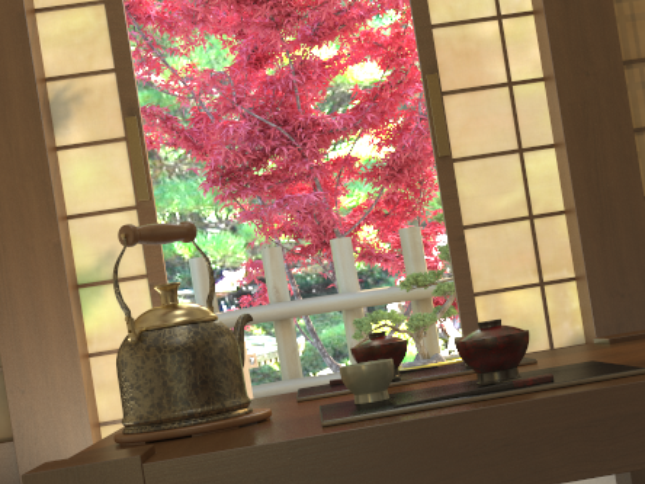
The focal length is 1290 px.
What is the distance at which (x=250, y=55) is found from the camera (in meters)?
8.18

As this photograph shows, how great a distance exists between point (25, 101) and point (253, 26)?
119 inches

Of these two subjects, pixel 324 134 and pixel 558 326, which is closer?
pixel 558 326

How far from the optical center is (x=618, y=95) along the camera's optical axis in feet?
15.0

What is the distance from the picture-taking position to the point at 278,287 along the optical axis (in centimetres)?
728

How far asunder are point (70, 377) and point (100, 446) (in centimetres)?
274

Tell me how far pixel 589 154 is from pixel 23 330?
6.75 ft

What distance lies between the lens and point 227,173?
25.8 ft

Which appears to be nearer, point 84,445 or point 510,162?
point 84,445

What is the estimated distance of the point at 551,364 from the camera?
2016mm

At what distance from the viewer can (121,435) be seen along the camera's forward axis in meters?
1.77

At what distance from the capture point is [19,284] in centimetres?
449

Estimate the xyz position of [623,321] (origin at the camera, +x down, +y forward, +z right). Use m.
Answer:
(0.28, 4.51, 1.07)

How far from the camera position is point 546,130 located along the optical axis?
4.75 metres

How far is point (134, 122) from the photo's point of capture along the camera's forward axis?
4680 millimetres

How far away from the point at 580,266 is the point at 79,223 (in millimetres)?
1808

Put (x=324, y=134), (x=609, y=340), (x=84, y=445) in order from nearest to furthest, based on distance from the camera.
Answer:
(x=609, y=340) → (x=84, y=445) → (x=324, y=134)

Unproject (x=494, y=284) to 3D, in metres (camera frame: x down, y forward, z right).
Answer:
(0.16, 4.71, 0.63)

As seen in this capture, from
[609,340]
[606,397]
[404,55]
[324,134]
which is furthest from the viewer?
[404,55]

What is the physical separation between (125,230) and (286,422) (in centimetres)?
34

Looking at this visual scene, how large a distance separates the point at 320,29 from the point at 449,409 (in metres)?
6.41

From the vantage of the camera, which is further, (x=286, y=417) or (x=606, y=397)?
(x=286, y=417)

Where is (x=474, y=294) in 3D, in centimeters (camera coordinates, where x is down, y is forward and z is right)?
(19, 471, 56)
